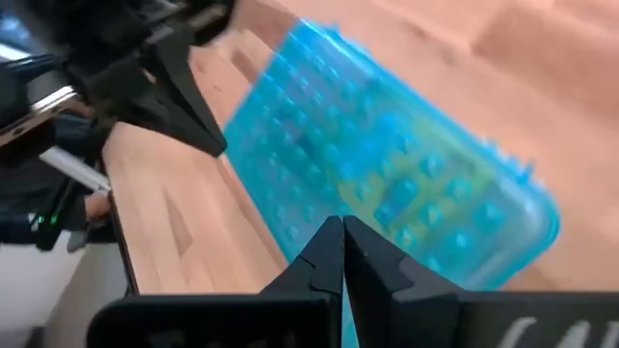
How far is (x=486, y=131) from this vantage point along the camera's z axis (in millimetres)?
195

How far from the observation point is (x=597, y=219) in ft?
0.518

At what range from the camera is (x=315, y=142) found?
188 mm

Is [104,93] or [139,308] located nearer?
[139,308]

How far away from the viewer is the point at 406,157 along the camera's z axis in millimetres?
152

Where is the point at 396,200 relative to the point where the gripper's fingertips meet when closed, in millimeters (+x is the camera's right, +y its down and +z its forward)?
(28, -6, 42)

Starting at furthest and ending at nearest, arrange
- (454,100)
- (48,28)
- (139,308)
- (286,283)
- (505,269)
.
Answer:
(454,100), (48,28), (505,269), (286,283), (139,308)

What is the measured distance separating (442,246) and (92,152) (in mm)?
669

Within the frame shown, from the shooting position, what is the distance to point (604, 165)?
160 mm

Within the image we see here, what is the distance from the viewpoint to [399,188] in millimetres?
151

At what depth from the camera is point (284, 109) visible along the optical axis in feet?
0.681

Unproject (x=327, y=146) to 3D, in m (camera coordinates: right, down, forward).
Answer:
(0.007, -0.016, 0.183)

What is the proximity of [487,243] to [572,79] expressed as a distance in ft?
0.392

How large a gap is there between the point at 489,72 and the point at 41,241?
836mm

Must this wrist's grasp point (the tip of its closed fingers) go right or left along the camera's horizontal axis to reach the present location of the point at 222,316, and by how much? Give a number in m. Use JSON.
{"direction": "left", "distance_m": 0.021}

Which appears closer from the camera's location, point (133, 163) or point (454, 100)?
point (454, 100)

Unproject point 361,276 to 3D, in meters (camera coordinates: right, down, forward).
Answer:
(0.011, 0.026, 0.078)

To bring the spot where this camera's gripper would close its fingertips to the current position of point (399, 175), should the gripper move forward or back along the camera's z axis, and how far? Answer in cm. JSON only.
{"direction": "forward", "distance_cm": 4.3}

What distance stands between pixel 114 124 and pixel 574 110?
677 millimetres

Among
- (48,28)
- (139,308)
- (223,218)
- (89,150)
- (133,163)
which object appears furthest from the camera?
(89,150)

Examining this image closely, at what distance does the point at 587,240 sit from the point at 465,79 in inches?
4.55

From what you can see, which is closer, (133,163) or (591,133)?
(591,133)

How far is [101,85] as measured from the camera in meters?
0.163

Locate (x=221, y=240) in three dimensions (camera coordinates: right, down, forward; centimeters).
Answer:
(-10.2, 7.1, 33.7)

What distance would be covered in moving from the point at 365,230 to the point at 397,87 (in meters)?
0.099

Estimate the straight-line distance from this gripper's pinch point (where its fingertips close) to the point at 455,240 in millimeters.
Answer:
55

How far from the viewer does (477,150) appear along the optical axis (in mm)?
134
